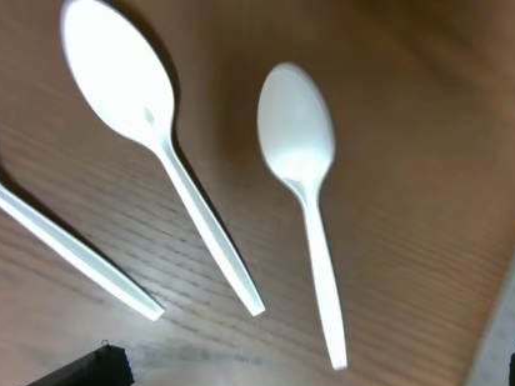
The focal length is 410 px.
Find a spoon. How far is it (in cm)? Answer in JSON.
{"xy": [294, 124], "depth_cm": 20.6}
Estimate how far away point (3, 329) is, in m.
0.21
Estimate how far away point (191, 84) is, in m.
0.20
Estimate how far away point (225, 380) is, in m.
0.23
